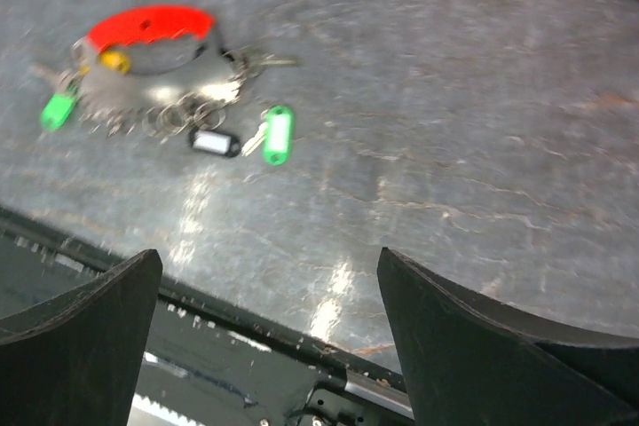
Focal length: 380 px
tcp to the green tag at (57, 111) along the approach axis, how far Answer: 0.219 metres.
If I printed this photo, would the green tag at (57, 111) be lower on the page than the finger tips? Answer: No.
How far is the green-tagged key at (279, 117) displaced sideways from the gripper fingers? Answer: 0.008 metres to the right.
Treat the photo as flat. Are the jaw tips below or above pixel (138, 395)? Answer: Above.
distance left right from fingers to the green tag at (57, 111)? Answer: 0.198 metres to the left.
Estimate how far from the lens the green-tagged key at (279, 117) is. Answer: 0.323 metres.
